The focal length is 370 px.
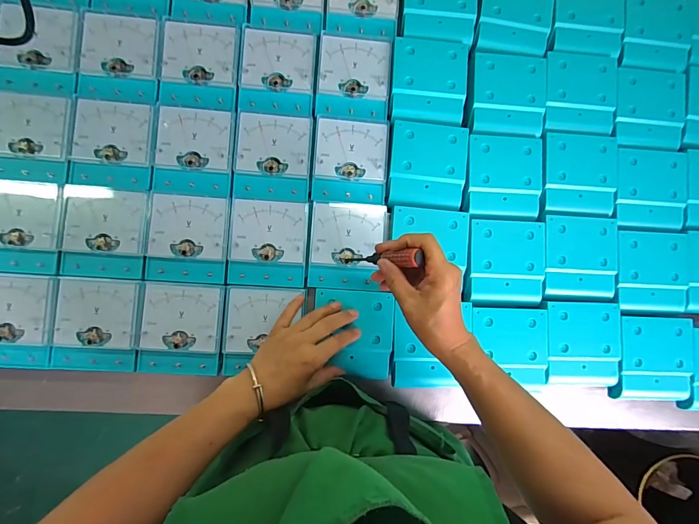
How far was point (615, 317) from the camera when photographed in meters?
0.496

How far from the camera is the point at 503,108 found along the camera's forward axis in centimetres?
50.7

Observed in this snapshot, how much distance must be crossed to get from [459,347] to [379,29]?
433 millimetres

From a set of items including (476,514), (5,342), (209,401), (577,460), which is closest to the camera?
(476,514)

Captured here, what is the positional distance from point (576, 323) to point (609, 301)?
0.199ft

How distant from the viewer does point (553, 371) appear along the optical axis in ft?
1.603

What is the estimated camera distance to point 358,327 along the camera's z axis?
47.7 centimetres

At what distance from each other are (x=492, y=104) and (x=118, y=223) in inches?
20.18

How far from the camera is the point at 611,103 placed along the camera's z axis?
51.7 centimetres

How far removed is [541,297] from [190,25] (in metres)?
0.586

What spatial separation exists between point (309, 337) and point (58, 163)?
38.6 centimetres

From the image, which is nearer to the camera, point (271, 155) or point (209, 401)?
point (209, 401)

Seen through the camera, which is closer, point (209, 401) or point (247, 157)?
point (209, 401)

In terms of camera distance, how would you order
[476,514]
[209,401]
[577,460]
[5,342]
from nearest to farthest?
[476,514] < [577,460] < [209,401] < [5,342]

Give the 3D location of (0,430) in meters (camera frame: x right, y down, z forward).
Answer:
(-1.113, 0.537, 1.194)

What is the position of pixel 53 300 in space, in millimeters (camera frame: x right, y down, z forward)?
(-362, 47, 458)

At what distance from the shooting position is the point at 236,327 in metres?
0.472

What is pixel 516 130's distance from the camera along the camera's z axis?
1.682 feet

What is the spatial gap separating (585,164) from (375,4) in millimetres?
359

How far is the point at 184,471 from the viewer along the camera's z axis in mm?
338

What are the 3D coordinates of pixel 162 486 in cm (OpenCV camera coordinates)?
(-16.1, 19.3, 32.2)

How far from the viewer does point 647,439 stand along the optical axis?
108.5 centimetres

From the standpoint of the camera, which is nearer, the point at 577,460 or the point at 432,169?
the point at 577,460
